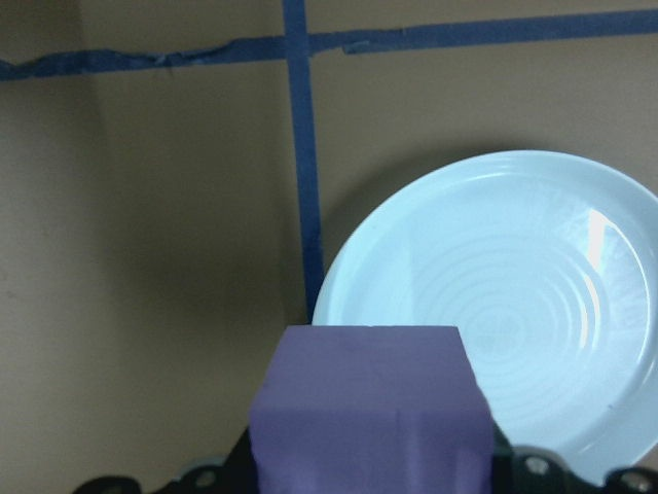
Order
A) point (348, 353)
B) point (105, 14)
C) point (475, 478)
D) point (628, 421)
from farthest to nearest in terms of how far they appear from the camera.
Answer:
point (628, 421) → point (105, 14) → point (348, 353) → point (475, 478)

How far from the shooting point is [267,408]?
0.386 feet

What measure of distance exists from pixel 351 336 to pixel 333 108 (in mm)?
115

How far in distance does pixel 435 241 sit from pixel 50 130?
7.50 inches

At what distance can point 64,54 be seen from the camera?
21.6 cm

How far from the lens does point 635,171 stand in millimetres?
224

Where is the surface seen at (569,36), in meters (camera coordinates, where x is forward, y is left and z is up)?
(0.210, -0.105, 0.093)

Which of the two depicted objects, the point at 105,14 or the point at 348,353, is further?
the point at 105,14

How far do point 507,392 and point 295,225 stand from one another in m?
0.140

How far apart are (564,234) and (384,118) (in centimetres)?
10.2

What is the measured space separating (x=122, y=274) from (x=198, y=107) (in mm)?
93

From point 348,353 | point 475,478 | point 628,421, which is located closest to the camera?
point 475,478

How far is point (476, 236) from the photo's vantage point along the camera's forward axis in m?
0.228

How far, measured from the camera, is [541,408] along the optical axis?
0.250m

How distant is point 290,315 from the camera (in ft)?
0.804

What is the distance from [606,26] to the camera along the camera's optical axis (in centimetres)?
20.9

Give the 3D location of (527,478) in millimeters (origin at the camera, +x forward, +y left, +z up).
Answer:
(106, -44, -52)

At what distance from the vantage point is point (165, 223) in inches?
9.23

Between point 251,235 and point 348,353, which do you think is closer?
point 348,353

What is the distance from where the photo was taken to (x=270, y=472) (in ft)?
0.389

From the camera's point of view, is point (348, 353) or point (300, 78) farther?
point (300, 78)

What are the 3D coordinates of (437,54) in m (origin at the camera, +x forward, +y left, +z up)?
(0.214, -0.047, 0.086)

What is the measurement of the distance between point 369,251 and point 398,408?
0.386 ft
